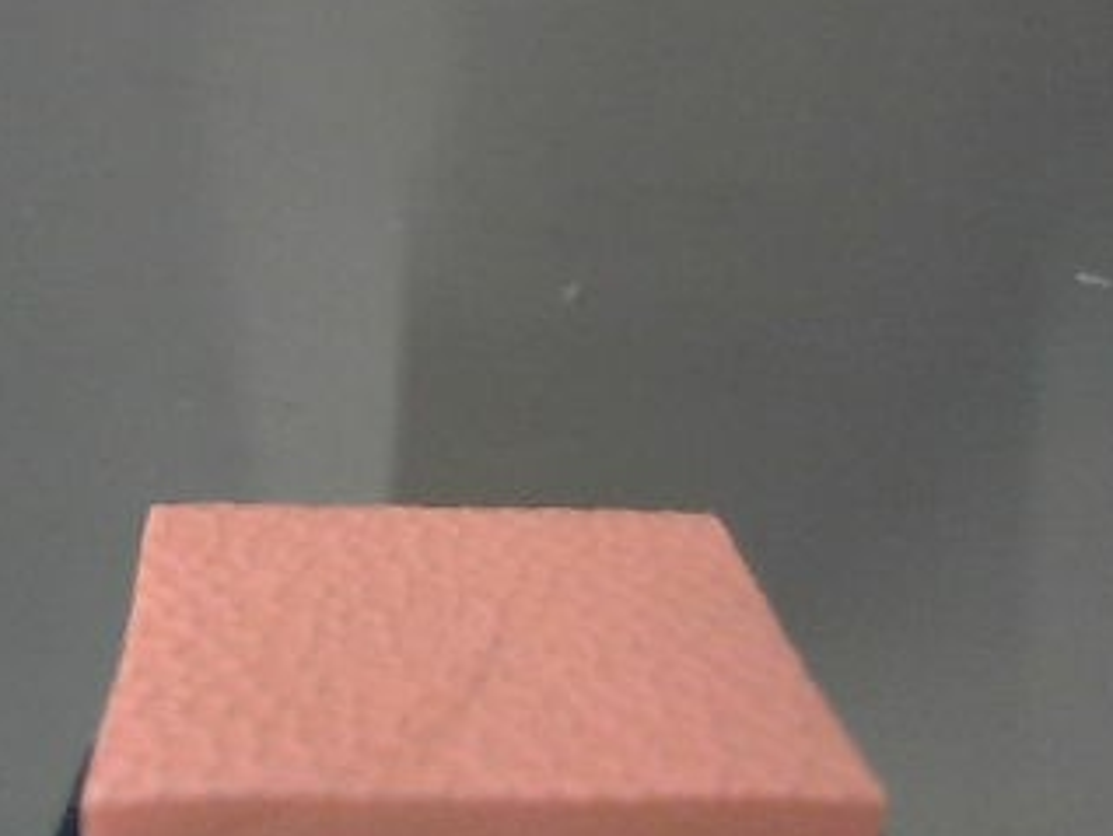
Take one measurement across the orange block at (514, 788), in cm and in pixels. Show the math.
Real span: about 5.8 cm
Endpoints: (85, 788), (876, 788)
Apparent span = 876 - 85 = 791 px
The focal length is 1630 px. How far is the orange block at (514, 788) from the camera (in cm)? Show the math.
Distance from the camera = focal length * real span / apparent span = 1630 * 5.8 / 791 = 12.0 cm
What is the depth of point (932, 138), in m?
0.22
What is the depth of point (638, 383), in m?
0.22
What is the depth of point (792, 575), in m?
0.23
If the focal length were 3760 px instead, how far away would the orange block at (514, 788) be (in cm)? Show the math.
Distance from the camera = focal length * real span / apparent span = 3760 * 5.8 / 791 = 27.6 cm
